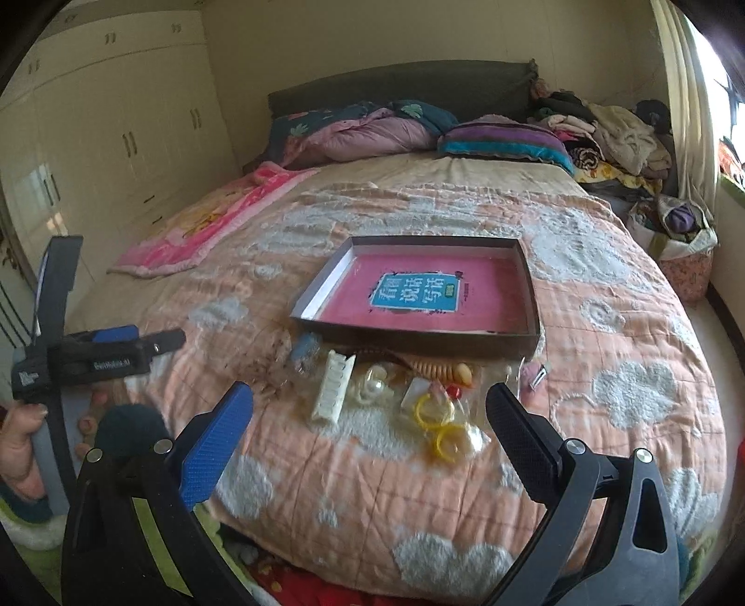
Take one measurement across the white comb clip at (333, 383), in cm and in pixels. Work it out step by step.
Physical span ≈ 6.9 cm
Edge pixels: (324, 419), (342, 354)
Span in pixels = √((342 − 324)² + (419 − 354)²) = 67 px
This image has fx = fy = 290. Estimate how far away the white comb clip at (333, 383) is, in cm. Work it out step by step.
Distance = focal length × physical span ÷ span in pixels = 290 × 6.9 ÷ 67 = 29.9 cm
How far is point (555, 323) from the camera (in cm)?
31.5
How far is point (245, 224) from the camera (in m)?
0.817
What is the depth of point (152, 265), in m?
0.723
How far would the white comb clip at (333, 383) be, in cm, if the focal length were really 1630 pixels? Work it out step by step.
Distance = focal length × physical span ÷ span in pixels = 1630 × 6.9 ÷ 67 = 167.9 cm
